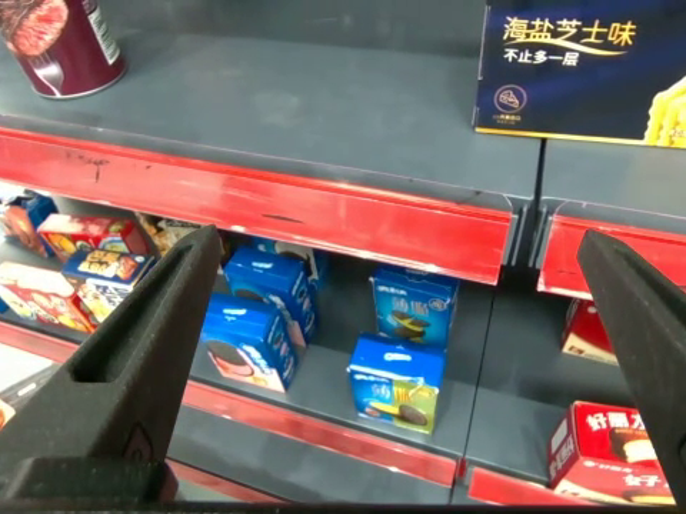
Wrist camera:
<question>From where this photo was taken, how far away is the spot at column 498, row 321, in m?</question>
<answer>0.633 m</answer>
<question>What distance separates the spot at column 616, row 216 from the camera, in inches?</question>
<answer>8.2 in</answer>
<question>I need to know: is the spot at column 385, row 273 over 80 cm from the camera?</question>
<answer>no</answer>
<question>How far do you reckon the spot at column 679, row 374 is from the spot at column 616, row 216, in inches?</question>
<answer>6.0 in</answer>
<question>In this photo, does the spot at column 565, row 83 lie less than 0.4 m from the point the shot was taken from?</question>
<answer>yes</answer>
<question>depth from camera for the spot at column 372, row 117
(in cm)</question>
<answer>28.6 cm</answer>
